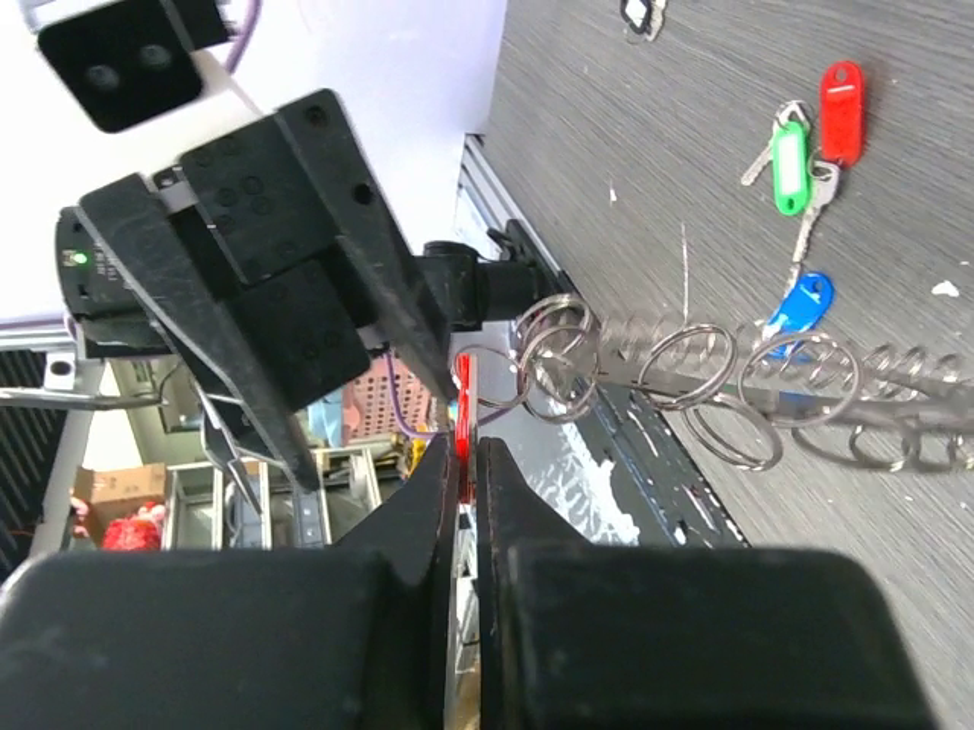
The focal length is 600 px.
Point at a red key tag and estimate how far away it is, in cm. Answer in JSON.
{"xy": [843, 82], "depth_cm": 27.8}
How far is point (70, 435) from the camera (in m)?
3.808
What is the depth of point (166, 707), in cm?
3.0
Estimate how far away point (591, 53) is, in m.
0.507
